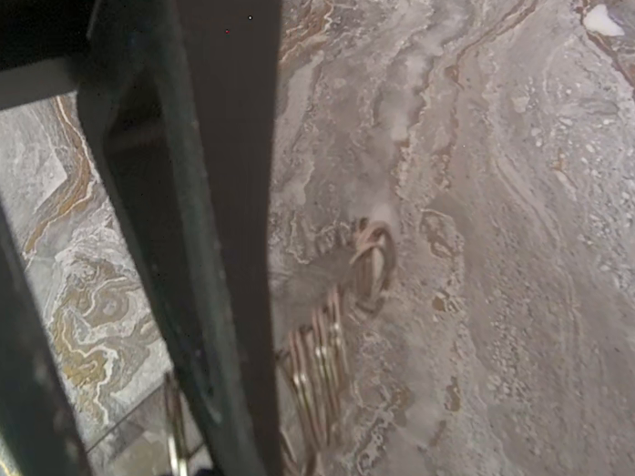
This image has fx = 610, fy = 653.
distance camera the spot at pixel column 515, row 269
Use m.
0.281 m
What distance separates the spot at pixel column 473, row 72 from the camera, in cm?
32.4 cm
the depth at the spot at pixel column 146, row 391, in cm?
23.1 cm
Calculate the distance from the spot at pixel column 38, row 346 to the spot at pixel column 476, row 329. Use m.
0.220 m
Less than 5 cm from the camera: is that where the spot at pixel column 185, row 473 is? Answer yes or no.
No
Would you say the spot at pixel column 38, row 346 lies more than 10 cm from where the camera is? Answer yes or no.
No
